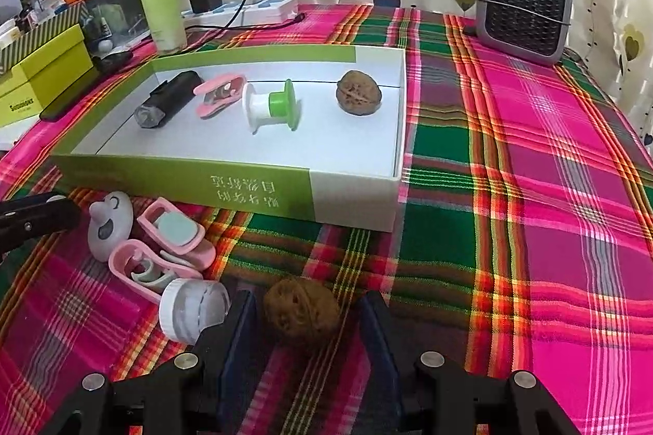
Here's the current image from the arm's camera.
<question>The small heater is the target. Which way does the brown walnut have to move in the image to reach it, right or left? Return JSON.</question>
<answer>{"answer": "right"}</answer>
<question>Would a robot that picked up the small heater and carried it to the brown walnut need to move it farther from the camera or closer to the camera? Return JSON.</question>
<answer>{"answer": "closer"}</answer>
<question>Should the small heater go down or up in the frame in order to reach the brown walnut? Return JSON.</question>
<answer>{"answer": "down"}</answer>
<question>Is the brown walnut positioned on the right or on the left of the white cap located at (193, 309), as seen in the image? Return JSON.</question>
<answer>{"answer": "right"}</answer>
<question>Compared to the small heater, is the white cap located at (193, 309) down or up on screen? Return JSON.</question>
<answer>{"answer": "down"}</answer>
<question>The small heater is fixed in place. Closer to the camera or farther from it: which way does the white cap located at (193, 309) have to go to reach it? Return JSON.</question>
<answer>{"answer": "farther"}</answer>
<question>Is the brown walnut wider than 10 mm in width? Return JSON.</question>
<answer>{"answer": true}</answer>
